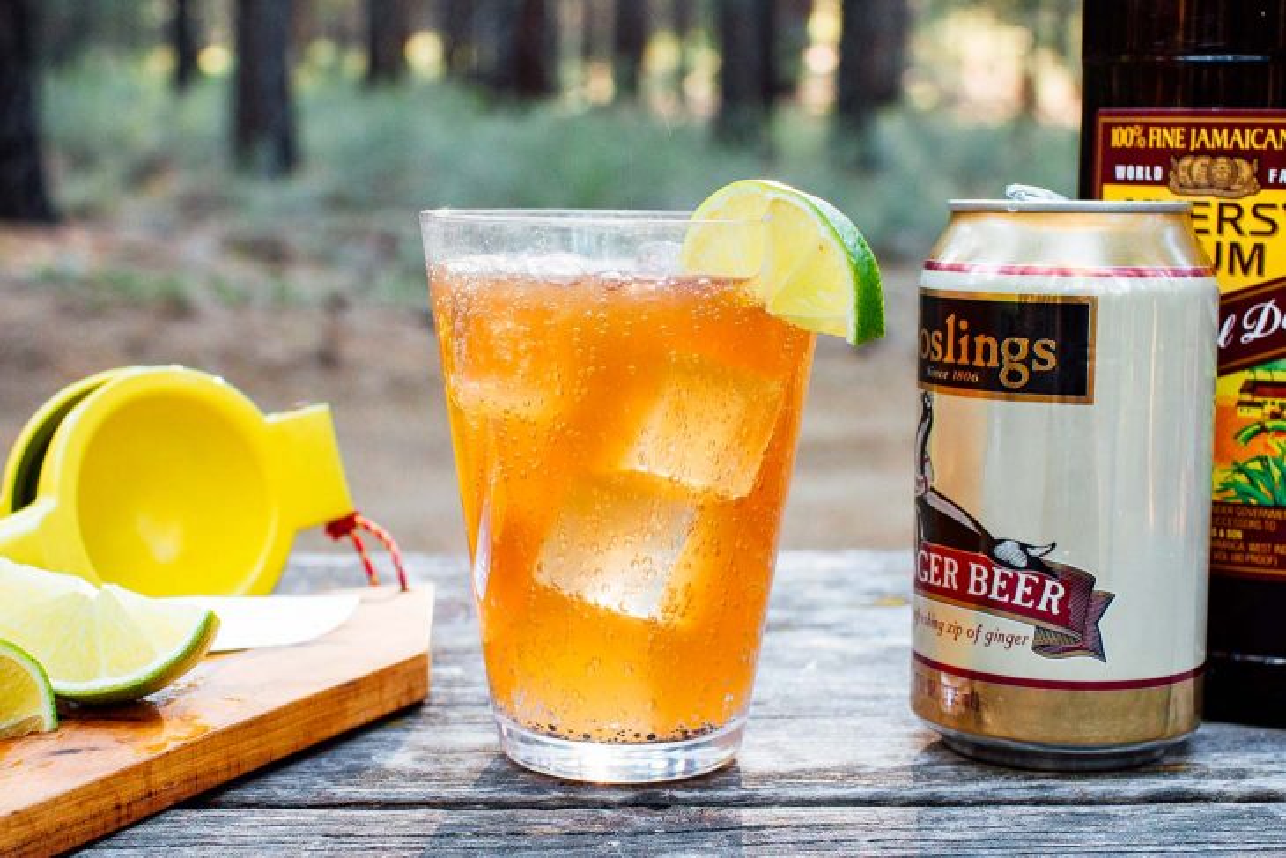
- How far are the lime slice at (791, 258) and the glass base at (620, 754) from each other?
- 0.114 m
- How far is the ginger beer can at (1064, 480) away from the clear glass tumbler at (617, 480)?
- 0.096 m
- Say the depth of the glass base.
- 0.546 m
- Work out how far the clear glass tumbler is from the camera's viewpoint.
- 0.542 m
